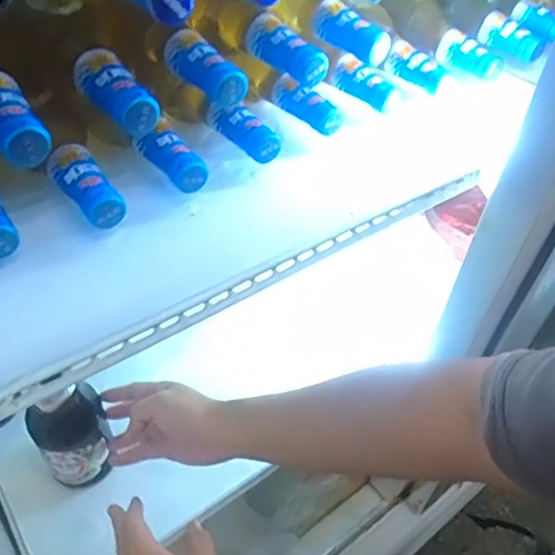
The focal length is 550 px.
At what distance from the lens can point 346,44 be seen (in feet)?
1.545

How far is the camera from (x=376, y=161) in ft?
1.966

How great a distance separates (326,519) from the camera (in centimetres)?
100.8

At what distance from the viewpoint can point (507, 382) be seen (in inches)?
13.67

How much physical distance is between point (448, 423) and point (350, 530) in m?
0.720

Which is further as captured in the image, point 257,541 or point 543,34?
point 257,541

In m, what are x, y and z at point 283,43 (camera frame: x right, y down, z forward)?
(0.005, -0.182, 0.425)

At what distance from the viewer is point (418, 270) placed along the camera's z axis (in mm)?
896

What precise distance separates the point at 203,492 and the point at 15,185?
391mm

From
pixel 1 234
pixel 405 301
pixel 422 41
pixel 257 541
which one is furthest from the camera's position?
pixel 405 301

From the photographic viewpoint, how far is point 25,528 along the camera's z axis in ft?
1.929

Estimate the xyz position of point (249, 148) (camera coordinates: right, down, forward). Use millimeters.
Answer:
(-23, -108, 455)

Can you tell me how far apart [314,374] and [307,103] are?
0.620 m

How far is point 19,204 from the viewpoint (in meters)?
0.445

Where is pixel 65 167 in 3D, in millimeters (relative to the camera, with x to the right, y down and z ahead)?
(-156, -81, 402)

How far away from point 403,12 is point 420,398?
43.5 centimetres

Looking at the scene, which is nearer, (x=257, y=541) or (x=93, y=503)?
(x=93, y=503)

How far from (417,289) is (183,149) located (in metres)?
0.597

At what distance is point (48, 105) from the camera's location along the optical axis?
436 millimetres

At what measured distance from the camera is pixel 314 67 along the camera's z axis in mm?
416

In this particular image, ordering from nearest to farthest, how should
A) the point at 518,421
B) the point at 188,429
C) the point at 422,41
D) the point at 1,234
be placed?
the point at 518,421, the point at 1,234, the point at 188,429, the point at 422,41

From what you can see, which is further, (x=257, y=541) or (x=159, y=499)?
(x=257, y=541)

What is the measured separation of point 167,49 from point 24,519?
511 millimetres
